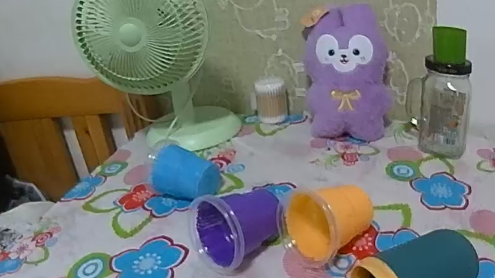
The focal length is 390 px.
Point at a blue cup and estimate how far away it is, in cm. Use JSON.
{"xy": [182, 171], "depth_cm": 47.8}
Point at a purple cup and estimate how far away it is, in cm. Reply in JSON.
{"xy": [237, 229], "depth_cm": 34.7}
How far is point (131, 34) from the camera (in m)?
0.51
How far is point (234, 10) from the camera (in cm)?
64.5
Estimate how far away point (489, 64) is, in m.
0.50
